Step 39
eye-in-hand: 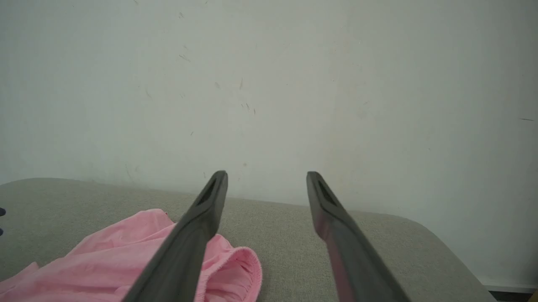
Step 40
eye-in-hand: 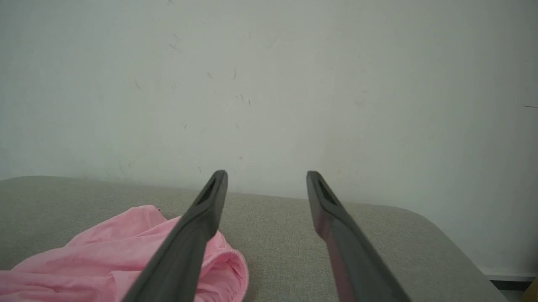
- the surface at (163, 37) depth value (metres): 0.486
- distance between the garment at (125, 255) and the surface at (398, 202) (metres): 0.614
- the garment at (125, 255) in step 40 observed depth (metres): 0.240
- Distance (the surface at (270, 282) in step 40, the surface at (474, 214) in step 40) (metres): 0.635
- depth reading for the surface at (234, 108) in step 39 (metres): 0.539
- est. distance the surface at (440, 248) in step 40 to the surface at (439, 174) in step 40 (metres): 0.253
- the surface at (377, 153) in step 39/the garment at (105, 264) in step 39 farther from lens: surface at (377, 153) in step 39
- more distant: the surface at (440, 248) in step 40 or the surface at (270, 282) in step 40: surface at (440, 248) in step 40
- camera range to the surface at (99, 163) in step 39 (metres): 0.670
